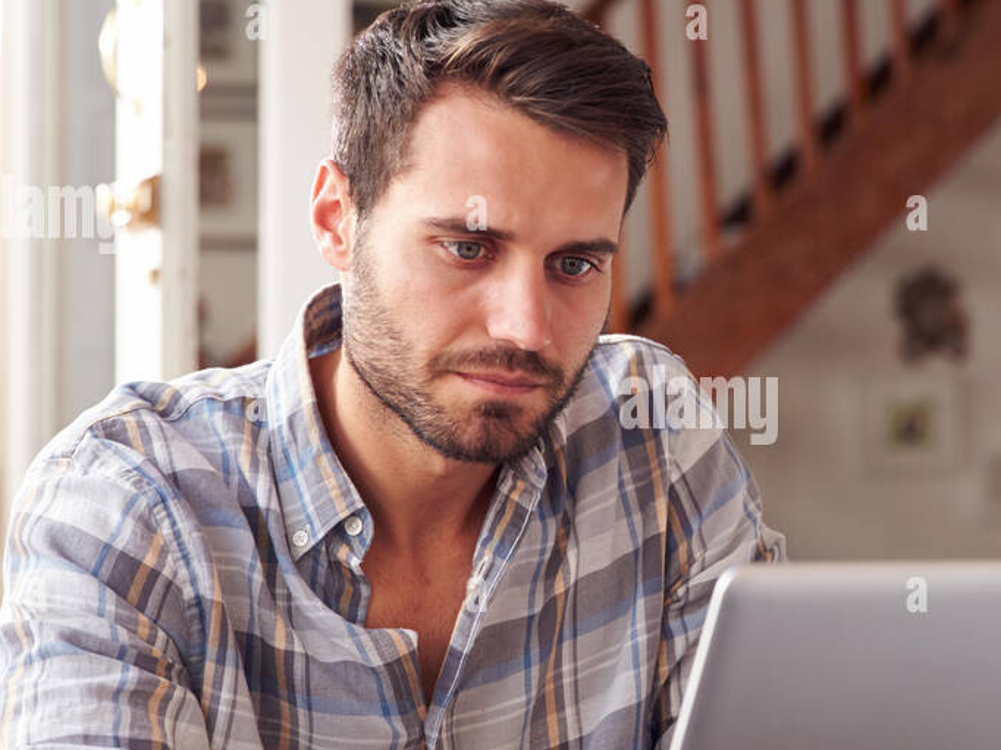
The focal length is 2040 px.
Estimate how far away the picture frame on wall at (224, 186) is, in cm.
334.8
